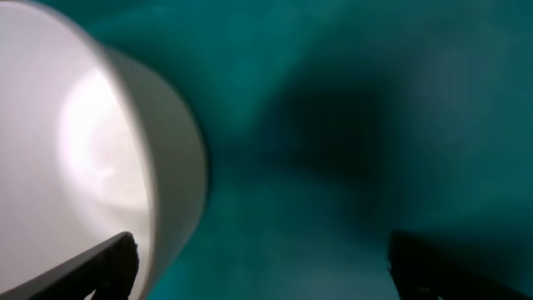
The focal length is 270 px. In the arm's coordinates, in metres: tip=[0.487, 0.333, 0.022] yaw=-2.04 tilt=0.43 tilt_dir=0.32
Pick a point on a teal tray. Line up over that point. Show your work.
Teal tray: pixel (360, 98)
Going straight down, the gripper lands at: (279, 224)
Gap right in the picture: about 0.030 m
Gap up in the picture: about 0.052 m
Picture right, in the arm's axes = (cos(yaw), sin(yaw)) = (cos(-2.04), sin(-2.04)) = (-0.452, -0.892)
Picture up, in the arm's axes = (-sin(yaw), cos(yaw)) = (0.892, -0.452)
Move = gap right * picture right + gap up * picture up = 0.030 * (-0.452, -0.892) + 0.052 * (0.892, -0.452) = (0.033, -0.050) m
New position = tip + move = (0.487, 0.333) + (0.033, -0.050) = (0.520, 0.283) m
Distance to move = sqrt(0.033^2 + (-0.050)^2) = 0.060 m
Lined up before moving (within 0.02 m)? 0.060 >= 0.02, so no
